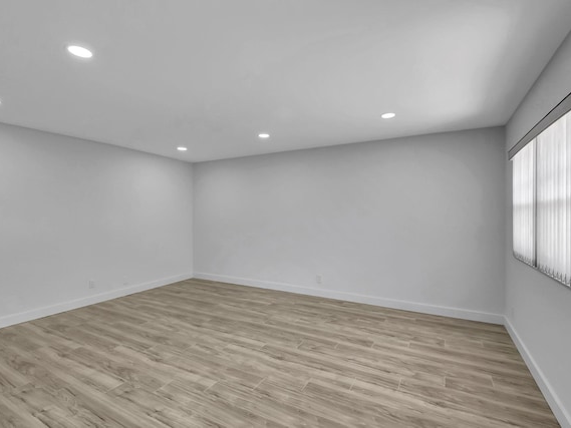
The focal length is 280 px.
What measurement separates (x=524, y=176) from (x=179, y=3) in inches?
122

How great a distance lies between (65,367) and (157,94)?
2.59 metres

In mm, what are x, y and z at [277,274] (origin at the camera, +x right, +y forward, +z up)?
(-155, 5084, -1104)

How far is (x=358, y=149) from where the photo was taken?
4.38m

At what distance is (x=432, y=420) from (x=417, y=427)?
0.14 metres

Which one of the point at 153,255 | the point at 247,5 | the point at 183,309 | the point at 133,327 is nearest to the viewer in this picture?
the point at 247,5

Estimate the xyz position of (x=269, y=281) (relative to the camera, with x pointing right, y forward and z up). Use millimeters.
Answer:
(-307, 5160, -1253)

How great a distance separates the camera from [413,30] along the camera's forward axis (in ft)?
5.43

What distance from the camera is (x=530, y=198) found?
2.50 m

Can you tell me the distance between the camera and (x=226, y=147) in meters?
4.62

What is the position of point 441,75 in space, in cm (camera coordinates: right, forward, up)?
(122, 223, 109)

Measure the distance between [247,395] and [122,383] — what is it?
1032mm

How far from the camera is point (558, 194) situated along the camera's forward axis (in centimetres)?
190

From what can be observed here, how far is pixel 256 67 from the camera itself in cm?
205

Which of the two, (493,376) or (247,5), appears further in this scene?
(493,376)

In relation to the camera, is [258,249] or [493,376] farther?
[258,249]

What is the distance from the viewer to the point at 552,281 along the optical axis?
2.04 meters

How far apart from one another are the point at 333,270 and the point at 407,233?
127 centimetres

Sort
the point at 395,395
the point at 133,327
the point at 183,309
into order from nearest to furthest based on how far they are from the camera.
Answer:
1. the point at 395,395
2. the point at 133,327
3. the point at 183,309

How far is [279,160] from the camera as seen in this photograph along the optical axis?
505 cm

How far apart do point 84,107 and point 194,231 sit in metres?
3.55

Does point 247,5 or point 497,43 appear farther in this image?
point 497,43

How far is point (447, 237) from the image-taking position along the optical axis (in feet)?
12.6
